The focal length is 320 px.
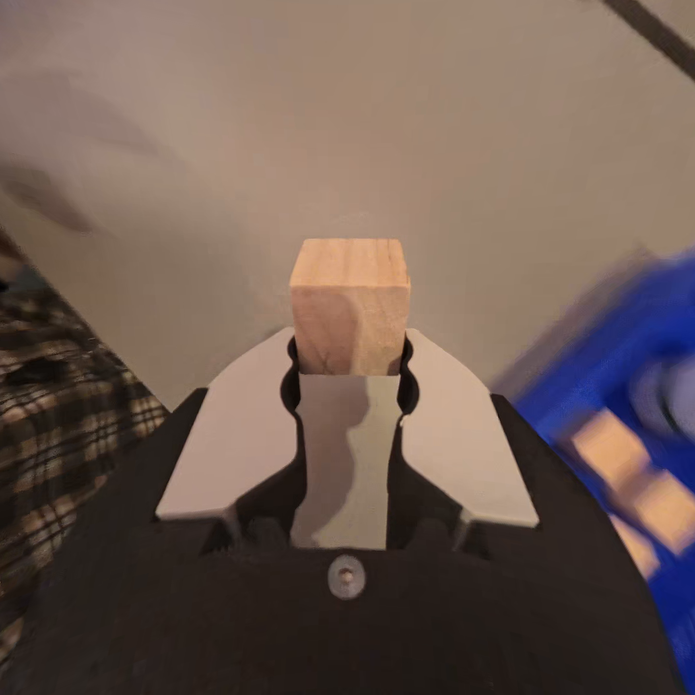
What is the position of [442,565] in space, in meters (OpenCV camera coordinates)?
(0.015, 0.034, 0.049)

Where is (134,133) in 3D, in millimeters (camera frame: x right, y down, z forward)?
(-215, -215, 330)

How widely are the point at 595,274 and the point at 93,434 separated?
546 millimetres

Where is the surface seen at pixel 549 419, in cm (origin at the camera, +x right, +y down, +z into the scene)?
(12.7, 4.6, 20.0)

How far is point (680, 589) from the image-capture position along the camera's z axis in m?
0.250

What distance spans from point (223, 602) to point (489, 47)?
0.456 m

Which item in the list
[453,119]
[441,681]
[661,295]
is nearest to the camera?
[441,681]

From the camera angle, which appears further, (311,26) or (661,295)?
(311,26)

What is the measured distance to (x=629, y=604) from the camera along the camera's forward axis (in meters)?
0.049

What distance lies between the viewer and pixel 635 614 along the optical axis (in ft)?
0.157

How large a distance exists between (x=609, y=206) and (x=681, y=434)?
0.209 m

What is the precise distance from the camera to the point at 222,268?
316 mm

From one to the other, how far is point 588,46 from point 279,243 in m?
0.353

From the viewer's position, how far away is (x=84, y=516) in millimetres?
60

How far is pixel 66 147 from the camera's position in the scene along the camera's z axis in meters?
0.332

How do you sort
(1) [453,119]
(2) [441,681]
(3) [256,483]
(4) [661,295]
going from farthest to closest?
(1) [453,119], (4) [661,295], (3) [256,483], (2) [441,681]

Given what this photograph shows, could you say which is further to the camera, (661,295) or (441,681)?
(661,295)

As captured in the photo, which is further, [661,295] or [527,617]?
[661,295]

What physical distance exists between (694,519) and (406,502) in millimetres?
321

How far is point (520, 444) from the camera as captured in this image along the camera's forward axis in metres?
0.076

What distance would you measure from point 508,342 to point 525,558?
0.276m

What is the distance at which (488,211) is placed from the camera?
1.013 feet

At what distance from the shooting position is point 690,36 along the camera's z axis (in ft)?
1.023
